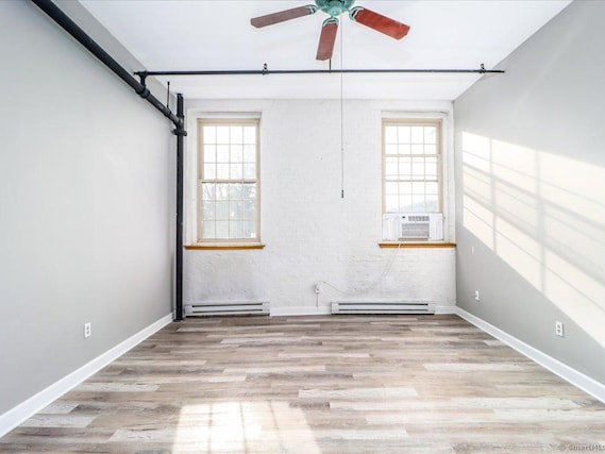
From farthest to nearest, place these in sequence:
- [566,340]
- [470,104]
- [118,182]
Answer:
[470,104] > [118,182] > [566,340]

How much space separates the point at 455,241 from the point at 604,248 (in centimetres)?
209

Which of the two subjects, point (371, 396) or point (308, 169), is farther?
point (308, 169)

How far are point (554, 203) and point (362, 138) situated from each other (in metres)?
2.41

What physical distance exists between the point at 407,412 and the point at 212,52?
11.6 ft

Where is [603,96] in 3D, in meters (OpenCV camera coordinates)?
(2.09, -0.91, 2.02)

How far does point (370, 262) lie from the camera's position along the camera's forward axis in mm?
4162

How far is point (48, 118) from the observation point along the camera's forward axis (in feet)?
7.05

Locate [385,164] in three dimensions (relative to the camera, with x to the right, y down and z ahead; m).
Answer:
(1.20, -0.91, 4.33)

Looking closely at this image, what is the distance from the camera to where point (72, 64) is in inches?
92.9

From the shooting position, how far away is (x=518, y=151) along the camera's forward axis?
2.84 metres

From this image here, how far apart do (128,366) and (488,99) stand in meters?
4.51

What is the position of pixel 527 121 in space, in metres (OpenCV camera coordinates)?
(2.08, -0.97, 2.71)

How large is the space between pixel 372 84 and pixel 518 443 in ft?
11.9

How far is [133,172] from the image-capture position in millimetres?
3158

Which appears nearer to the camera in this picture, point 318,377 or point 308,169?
point 318,377

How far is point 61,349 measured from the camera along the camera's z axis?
224cm

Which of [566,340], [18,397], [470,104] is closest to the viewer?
[18,397]

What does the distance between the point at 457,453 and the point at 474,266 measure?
8.40ft

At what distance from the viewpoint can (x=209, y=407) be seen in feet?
6.65

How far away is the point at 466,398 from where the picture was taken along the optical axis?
2049 mm

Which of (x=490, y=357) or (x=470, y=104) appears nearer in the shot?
(x=490, y=357)

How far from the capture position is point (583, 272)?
2.19 metres
